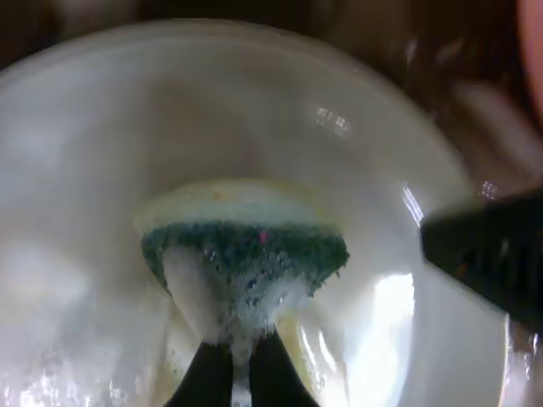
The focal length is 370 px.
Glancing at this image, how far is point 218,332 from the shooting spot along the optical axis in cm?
8.1

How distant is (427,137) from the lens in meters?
0.142

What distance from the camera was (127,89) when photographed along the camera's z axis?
0.340ft

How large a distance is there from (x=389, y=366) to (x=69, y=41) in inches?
6.19

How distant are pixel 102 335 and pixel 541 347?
17.8cm

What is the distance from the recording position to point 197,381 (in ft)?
0.205

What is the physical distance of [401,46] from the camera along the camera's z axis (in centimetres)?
13.7

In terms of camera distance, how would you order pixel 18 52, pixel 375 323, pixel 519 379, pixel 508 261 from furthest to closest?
pixel 519 379 → pixel 375 323 → pixel 508 261 → pixel 18 52

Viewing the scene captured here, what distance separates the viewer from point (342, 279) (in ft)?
0.437

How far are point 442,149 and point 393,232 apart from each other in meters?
0.038

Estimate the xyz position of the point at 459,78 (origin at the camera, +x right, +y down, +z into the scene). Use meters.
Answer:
(0.072, -0.048, 0.146)

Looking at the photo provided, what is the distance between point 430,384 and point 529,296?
6.7 cm

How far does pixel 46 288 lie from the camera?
4.06 inches

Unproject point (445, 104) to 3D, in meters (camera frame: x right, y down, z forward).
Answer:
(0.066, -0.038, 0.144)

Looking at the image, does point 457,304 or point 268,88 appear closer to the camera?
point 268,88

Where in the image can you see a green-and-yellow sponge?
(244,242)

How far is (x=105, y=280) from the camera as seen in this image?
0.354ft

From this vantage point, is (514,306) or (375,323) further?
(375,323)
